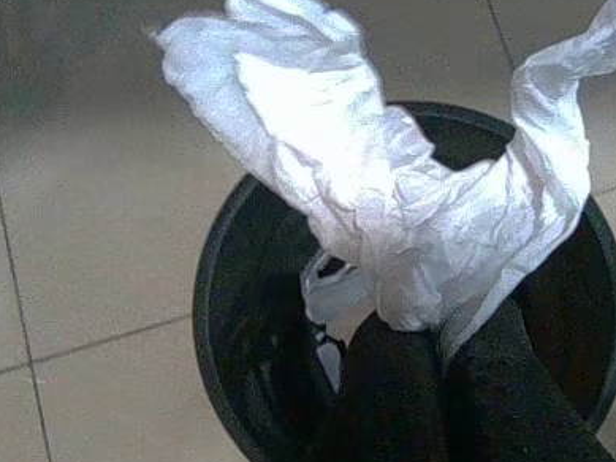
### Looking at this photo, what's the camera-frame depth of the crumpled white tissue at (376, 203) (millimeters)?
The camera is 90 millimeters from the crumpled white tissue at (376, 203).

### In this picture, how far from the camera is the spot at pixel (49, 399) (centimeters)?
That's 63 centimeters.

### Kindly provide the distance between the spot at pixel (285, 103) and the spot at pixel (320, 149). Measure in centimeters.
I get 1 centimeter.

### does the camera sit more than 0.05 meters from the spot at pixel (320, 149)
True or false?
True

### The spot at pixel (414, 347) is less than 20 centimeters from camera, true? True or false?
True

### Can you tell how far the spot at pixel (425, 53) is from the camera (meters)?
Close to 0.67 meters.

